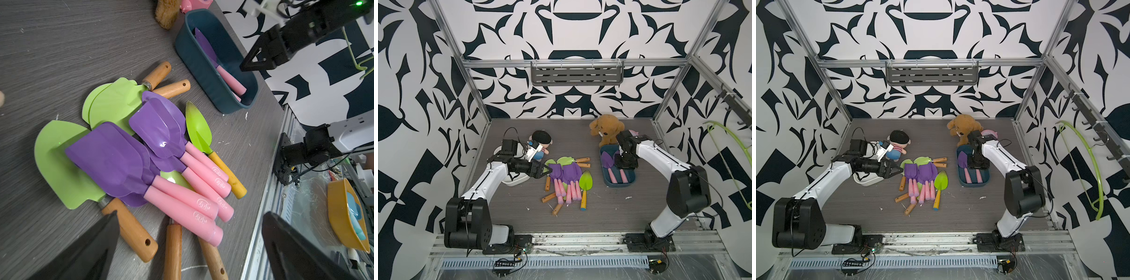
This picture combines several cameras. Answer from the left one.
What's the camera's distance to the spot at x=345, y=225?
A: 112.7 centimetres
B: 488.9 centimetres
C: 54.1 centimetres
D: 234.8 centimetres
C
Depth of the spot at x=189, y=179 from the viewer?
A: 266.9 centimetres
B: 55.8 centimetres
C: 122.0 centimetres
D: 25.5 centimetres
D
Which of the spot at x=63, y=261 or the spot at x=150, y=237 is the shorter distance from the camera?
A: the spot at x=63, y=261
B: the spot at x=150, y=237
A
